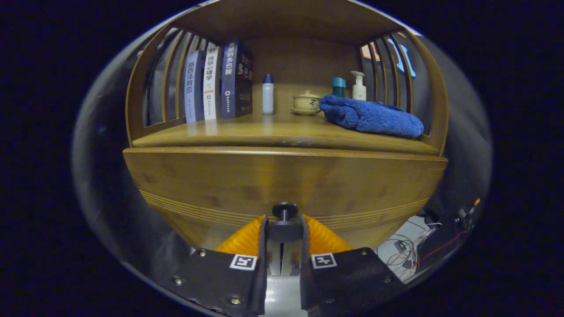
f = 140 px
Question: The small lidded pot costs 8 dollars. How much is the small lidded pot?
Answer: The small lidded pot costs 8 dollars.

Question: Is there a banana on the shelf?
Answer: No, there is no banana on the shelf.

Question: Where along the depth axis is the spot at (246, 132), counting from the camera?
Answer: It's roughly 0.149 meters from the lens.

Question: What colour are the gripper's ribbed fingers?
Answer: The gripper's ribbed fingers are orange.

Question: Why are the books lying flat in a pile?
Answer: The books aren't lying flat; they are standing upright on the left of the shelf.

